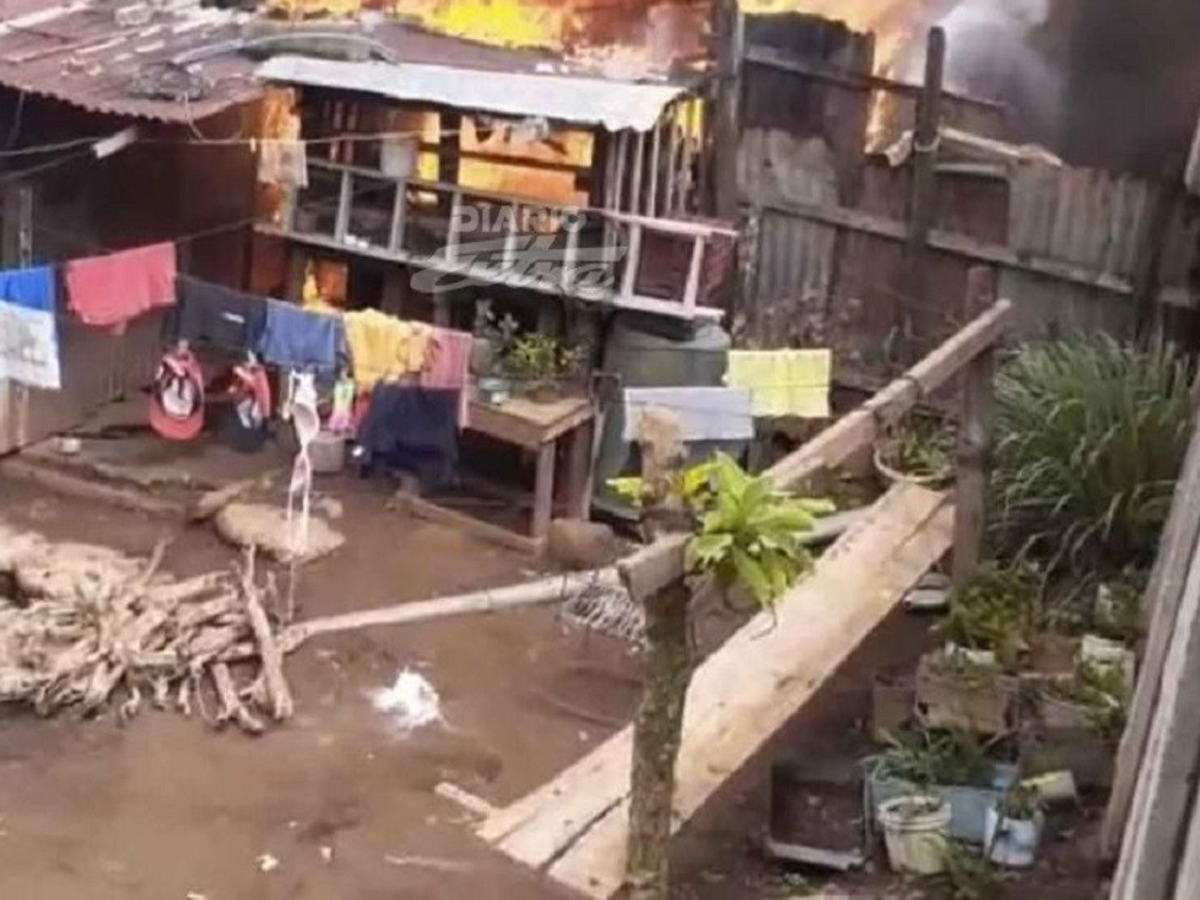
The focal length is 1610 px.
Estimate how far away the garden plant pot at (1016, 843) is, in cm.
766.4
